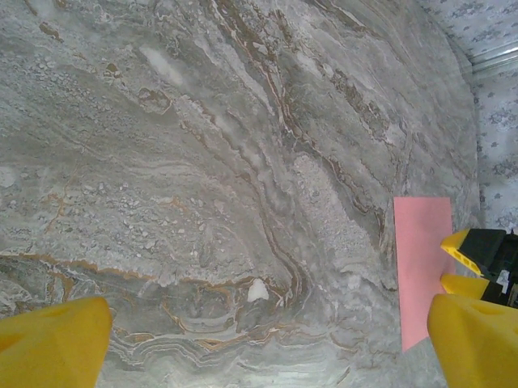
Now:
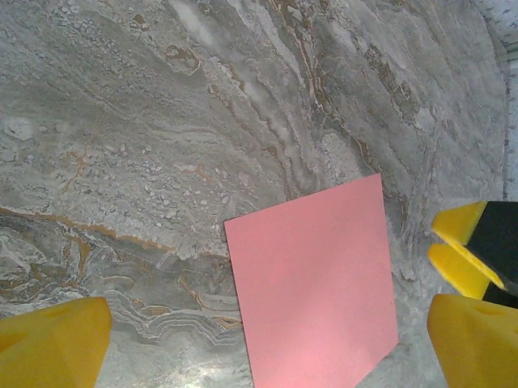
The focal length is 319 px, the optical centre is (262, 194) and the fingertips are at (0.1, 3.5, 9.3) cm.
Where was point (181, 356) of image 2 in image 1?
[166, 380]
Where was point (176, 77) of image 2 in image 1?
[149, 117]
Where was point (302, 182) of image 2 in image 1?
[276, 204]
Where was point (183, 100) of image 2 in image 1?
[157, 137]
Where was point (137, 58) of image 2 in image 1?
[111, 103]
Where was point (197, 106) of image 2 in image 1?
[170, 142]
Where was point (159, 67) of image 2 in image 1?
[132, 109]
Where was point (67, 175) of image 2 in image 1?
[49, 216]
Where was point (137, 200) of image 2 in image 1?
[116, 234]
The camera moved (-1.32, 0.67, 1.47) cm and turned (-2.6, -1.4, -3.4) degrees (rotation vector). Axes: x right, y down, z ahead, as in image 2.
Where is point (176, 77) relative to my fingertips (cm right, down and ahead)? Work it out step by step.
Same point in image 1: (149, 117)
Lens distortion: small
Corrected for the turn = (149, 117) rotated by (2.6, 1.4, 3.4) degrees = (162, 96)
Disparity in y = 96 - 77 = 19 px
Pixels from centre = 96 - 194 = -98 px
Depth = (focal length * move down - pixels from centre * move ahead) / disparity = (319 * 0.67 - (-98) * 1.47) / 19 = (213.73 - (-144.06)) / 19 = 357.79 / 19 = 18.8 cm
Right of the camera = (x - centre x) * depth / focal length = (176 - 262) * 18.8 / 319 = -5.1 cm
Down from the camera = (y - centre y) * depth / focal length = (77 - 194) * 18.8 / 319 = -6.9 cm
From the fingertips = (right, down, depth) - fingertips = (-5.1, -6.9, 18.8) - (0.1, 3.5, 9.3) = (-5.2, -10.4, 9.5) cm
Is that point where the fingertips would close? no
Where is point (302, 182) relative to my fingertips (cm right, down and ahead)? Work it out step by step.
Same point in image 1: (276, 204)
Lens distortion: small
Corrected for the turn = (276, 204) rotated by (2.6, 1.4, 3.4) degrees = (284, 191)
Disparity in x = 284 - 302 = -18 px
Pixels from centre = 284 - 262 = 22 px
Depth = (focal length * move right - pixels from centre * move ahead) / disparity = (319 * (-1.32) - 22 * 1.47) / (-18) = (-421.08 - 32.34) / (-18) = -453.42 / (-18) = 25.2 cm
Right of the camera = (x - centre x) * depth / focal length = (302 - 262) * 25.2 / 319 = 3.2 cm
Down from the camera = (y - centre y) * depth / focal length = (182 - 194) * 25.2 / 319 = -0.9 cm
From the fingertips = (right, down, depth) - fingertips = (3.2, -0.9, 25.2) - (0.1, 3.5, 9.3) = (3.1, -4.4, 15.9) cm
Is that point where the fingertips would close? no
